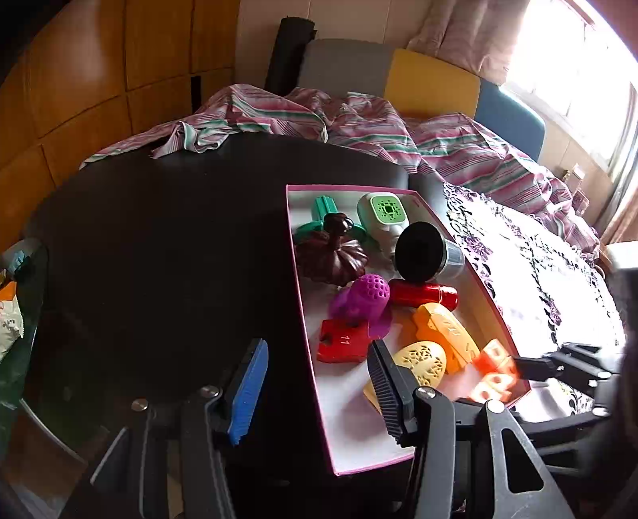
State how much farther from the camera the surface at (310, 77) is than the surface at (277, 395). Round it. 0.70m.
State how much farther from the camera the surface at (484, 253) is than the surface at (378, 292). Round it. 0.14m.
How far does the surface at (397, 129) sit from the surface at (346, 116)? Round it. 0.16m.
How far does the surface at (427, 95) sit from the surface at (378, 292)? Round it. 0.98m.
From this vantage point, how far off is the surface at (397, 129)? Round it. 0.63m.
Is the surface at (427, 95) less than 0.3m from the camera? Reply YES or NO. NO.
